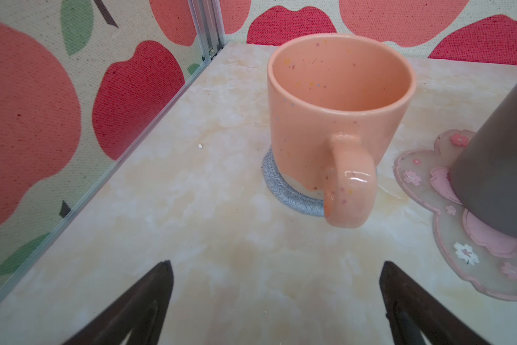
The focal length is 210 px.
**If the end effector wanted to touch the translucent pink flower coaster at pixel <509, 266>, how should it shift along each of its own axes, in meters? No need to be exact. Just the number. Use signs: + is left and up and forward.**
[-0.16, -0.05, 0.04]

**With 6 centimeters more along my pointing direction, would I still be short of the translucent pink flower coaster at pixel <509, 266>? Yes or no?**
No.

